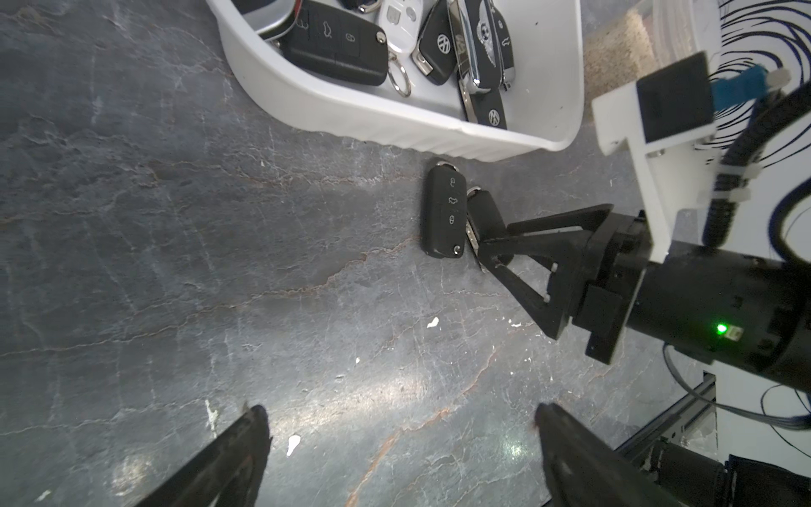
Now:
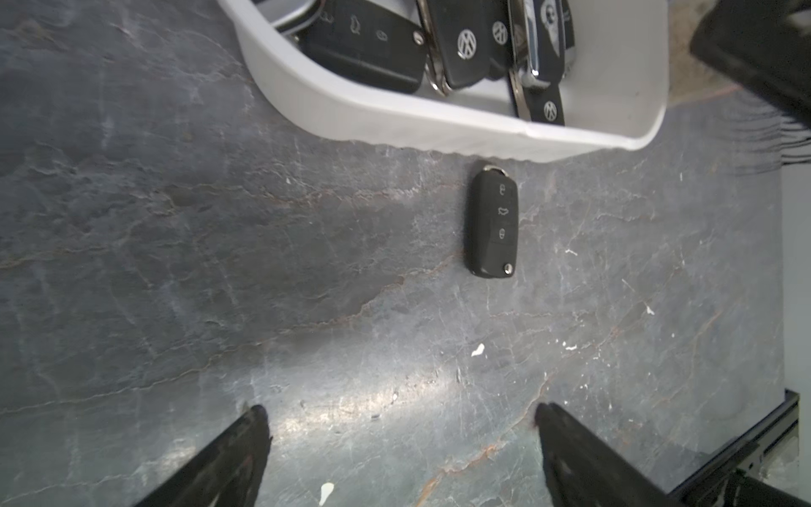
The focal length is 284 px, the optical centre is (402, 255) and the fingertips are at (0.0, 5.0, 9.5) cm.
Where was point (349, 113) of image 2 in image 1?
[317, 106]
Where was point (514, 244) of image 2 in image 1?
[463, 230]
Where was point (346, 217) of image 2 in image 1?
[314, 199]
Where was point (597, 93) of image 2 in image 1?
[533, 108]
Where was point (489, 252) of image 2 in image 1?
[440, 234]
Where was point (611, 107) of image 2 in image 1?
[542, 117]
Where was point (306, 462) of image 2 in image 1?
[274, 416]
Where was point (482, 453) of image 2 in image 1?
[436, 414]
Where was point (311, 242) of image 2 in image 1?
[283, 219]
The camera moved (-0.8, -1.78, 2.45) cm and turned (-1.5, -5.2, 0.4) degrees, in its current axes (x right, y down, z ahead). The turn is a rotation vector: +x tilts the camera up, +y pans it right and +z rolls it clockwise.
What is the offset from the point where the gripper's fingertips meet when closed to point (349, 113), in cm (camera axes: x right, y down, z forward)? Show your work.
In image 1: (317, 106)
Lens distortion: small, but non-square pixels can throw off triangulation
Depth by eye: about 9.8 cm
Right of the camera: about -1.8 cm
Down from the camera: about -4.6 cm
Offset = (right, down, depth) - fingertips = (-1.8, -4.6, 9.8) - (0.0, 5.0, 9.5) = (-1.8, -9.6, 0.3) cm
If I closed now, would that point be between the fingertips? no
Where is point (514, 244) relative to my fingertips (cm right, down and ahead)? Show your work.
In image 1: (463, 230)
Lens distortion: small
With the camera's turn undone = (463, 230) rotated by (1.5, 5.2, -0.4) degrees = (491, 221)
Shift in x = 491 - 514 = -23 px
Pixels from centre = 491 - 402 = 89 px
Depth = (focal length * move right - pixels from centre * move ahead) / shift = (284 * (-0.8) - 89 * 2.45) / (-23) = (-227.2 - 218.05) / (-23) = -445.25 / (-23) = 19.4 cm
Right of the camera = (x - centre x) * depth / focal length = (514 - 402) * 19.4 / 284 = 7.7 cm
Down from the camera = (y - centre y) * depth / focal length = (244 - 255) * 19.4 / 284 = -0.8 cm
Offset = (right, down, depth) - fingertips = (7.7, -0.8, 19.4) - (0.0, 5.0, 9.5) = (7.7, -5.8, 9.9) cm
If I closed now, would that point be between the fingertips? no
